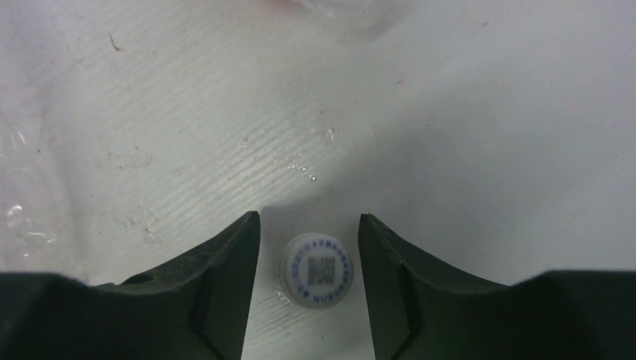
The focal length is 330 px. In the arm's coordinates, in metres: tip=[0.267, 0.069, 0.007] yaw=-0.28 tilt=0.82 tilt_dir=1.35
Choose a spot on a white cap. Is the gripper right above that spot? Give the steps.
White cap: at (316, 265)
Spot straight below the gripper: (309, 217)
Offset right in the picture: about 0.004 m
Offset up in the picture: about -0.020 m
Picture right, in the arm's axes = (cos(yaw), sin(yaw)) = (cos(-0.28), sin(-0.28)) = (0.961, -0.276)
Picture up, in the arm's axes = (-sin(yaw), cos(yaw)) = (0.276, 0.961)
Move = offset right * picture right + offset up * picture up = 0.004 * (0.961, -0.276) + (-0.020) * (0.276, 0.961) = (-0.002, -0.020) m
Goal = tip + move = (0.267, 0.069) + (-0.002, -0.020) = (0.265, 0.049) m
Distance to move = sqrt((-0.002)^2 + (-0.020)^2) = 0.02010 m
Lined up (within 0.02 m)? 0.02010 >= 0.02, so no
